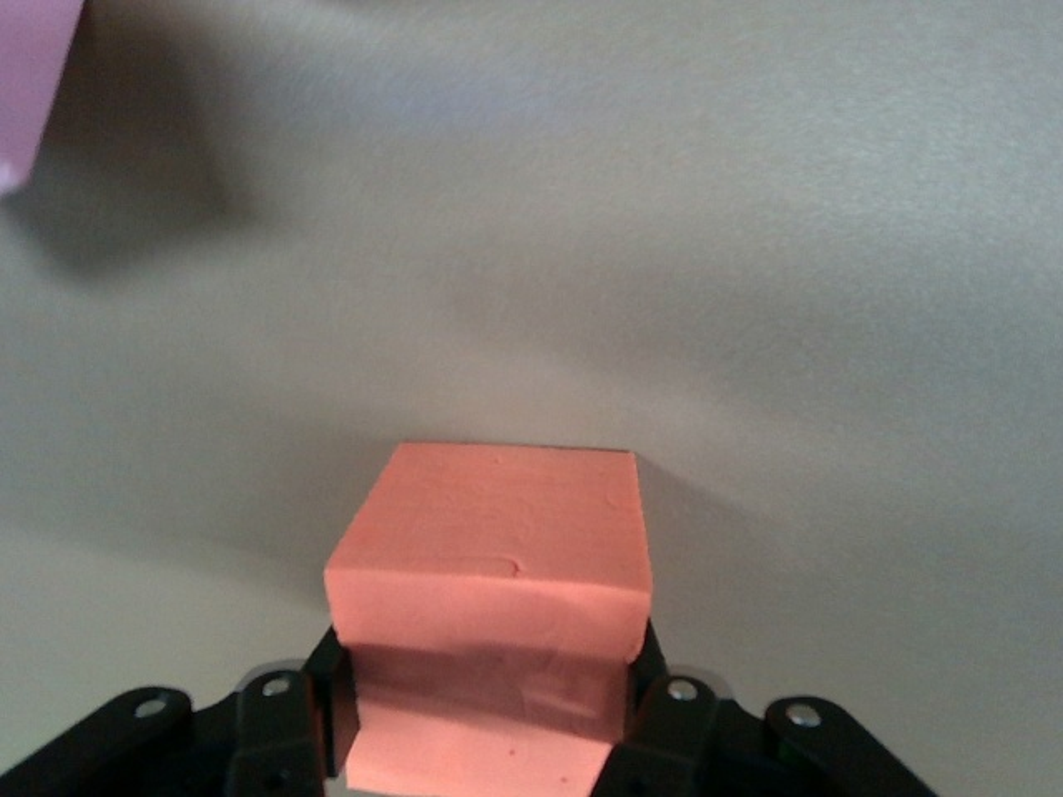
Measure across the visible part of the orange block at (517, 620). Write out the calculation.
Real size ≈ 5.9 cm
Edges: (333, 620), (646, 620)
Size in pixels = 646 - 333 = 313 px
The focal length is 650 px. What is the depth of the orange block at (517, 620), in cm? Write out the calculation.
Distance from the camera = focal length * real size / size in pixels = 650 * 5.9 / 313 = 12.3 cm
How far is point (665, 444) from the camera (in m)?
0.168
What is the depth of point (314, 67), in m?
0.138
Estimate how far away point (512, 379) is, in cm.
16.3
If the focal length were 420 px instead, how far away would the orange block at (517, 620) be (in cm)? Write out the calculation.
Distance from the camera = focal length * real size / size in pixels = 420 * 5.9 / 313 = 7.9 cm
